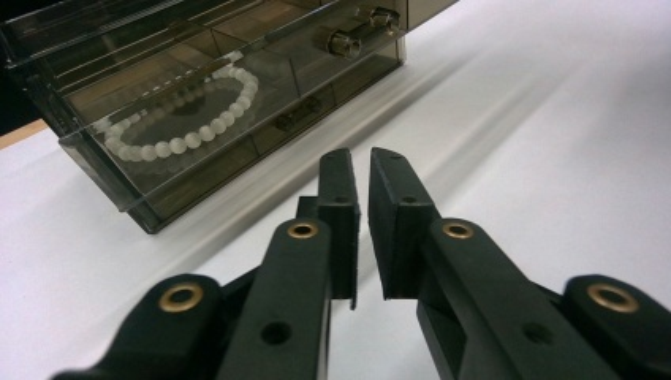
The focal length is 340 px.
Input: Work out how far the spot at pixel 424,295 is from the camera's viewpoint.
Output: 8.3 centimetres
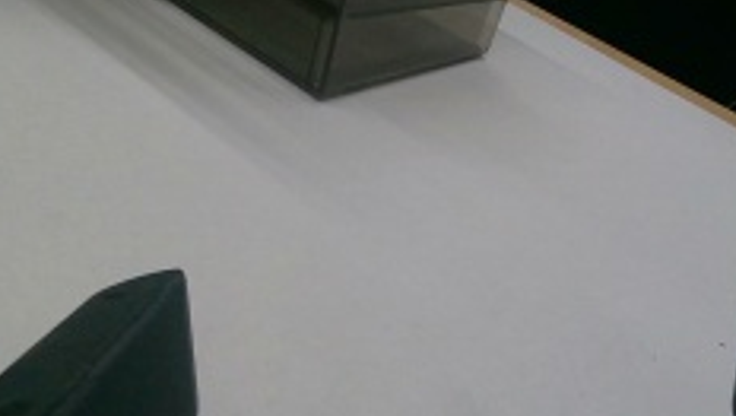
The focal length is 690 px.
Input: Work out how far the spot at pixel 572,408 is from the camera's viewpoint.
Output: 17.8 centimetres
